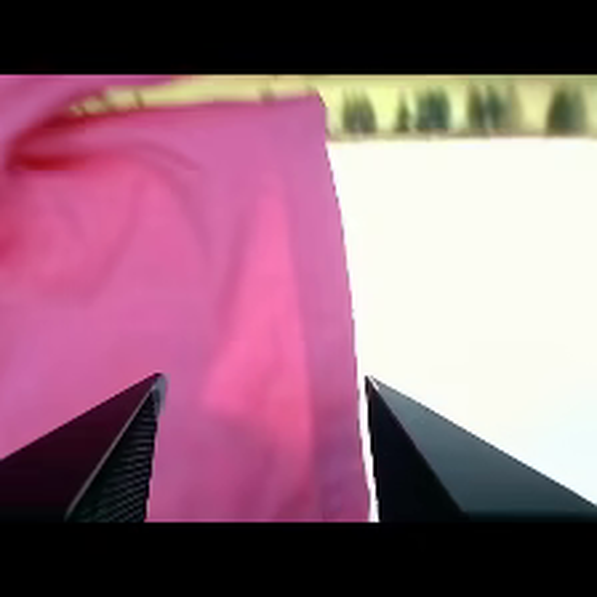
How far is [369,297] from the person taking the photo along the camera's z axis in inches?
11.26

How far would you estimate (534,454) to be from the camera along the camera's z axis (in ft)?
0.905

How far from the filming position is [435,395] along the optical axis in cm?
28.3
